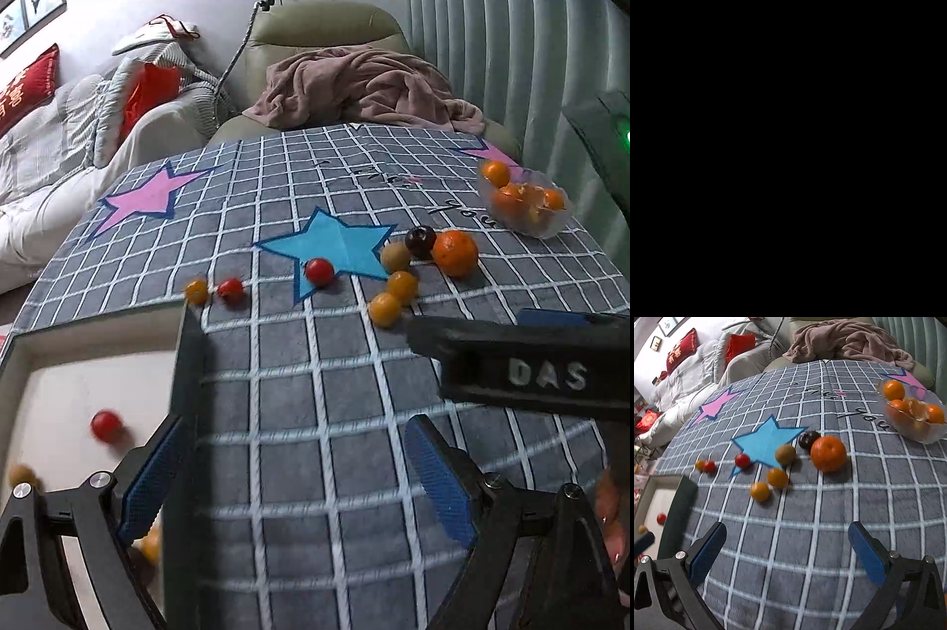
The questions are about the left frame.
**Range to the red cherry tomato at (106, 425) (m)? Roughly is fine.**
approximately 0.14 m

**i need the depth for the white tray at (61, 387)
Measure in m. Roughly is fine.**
approximately 0.18 m

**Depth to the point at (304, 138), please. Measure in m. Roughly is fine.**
approximately 0.48 m

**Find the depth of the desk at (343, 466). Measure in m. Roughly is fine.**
approximately 0.15 m

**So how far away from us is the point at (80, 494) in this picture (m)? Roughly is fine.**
approximately 0.05 m

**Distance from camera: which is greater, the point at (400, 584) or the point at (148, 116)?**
the point at (148, 116)

